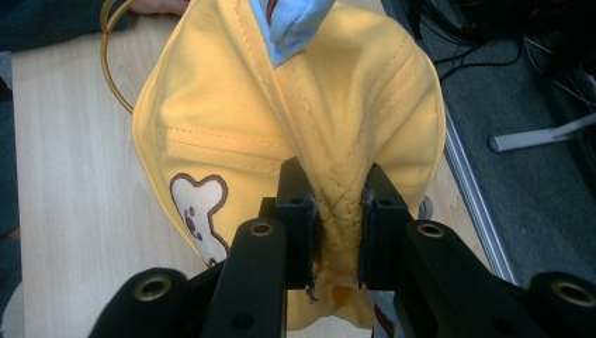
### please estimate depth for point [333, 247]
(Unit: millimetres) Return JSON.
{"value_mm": 91}

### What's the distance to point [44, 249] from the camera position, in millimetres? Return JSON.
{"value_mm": 341}

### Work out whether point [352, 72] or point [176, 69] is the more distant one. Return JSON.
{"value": "point [176, 69]"}

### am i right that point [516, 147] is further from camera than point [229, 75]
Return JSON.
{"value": true}

